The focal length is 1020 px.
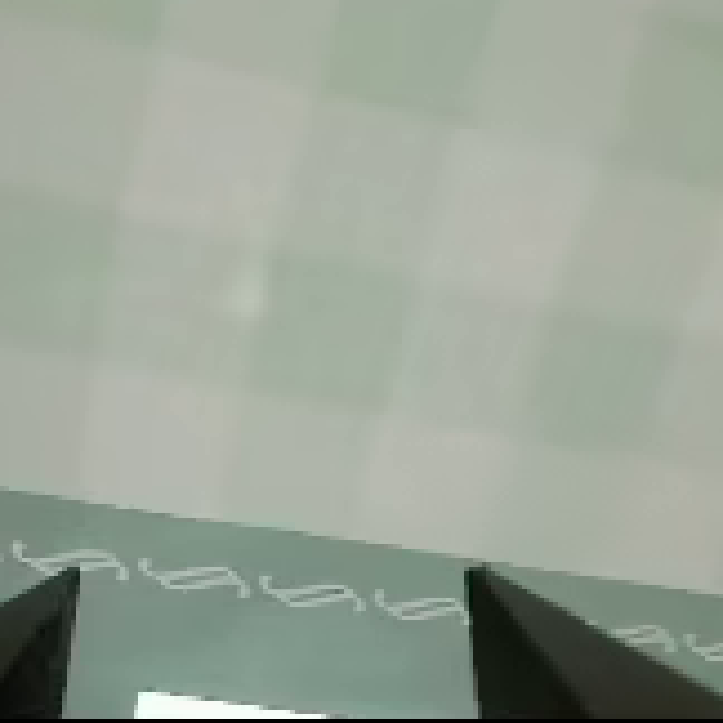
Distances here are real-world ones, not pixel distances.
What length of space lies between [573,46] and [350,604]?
17.4 cm

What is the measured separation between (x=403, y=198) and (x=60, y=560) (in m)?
0.14

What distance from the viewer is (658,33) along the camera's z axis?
0.931 feet

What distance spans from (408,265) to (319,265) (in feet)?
0.08

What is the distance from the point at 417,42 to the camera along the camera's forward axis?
0.27 m

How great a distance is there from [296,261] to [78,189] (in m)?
0.06

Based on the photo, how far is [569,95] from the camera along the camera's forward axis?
28.3 centimetres

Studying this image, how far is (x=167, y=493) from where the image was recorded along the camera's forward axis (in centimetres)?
29.1

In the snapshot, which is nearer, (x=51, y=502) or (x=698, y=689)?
(x=698, y=689)

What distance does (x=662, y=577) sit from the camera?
1.132 ft

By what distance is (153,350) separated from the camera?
10.87 inches

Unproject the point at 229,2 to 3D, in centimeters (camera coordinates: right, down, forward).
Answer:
(-3.2, -8.8, 25.2)

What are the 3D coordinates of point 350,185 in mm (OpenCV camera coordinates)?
(-3, -47, 275)

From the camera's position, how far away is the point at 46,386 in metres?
0.27

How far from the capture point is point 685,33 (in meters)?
0.29

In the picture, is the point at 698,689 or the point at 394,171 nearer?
the point at 698,689

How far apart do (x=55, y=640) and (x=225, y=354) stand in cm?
12.3

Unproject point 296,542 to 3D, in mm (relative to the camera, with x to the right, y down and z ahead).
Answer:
(-19, 55, 307)

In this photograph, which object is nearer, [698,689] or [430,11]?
[698,689]

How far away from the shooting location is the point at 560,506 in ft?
1.07

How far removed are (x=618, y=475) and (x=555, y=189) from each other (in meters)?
0.09
